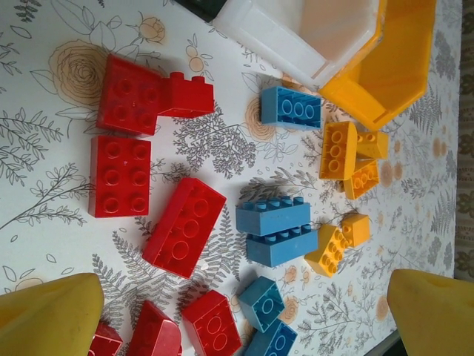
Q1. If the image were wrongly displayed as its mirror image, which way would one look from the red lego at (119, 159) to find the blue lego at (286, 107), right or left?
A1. Left.

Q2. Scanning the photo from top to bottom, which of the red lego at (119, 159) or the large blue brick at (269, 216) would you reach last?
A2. The large blue brick.

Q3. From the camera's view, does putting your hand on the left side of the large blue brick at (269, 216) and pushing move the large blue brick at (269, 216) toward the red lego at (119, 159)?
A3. No.

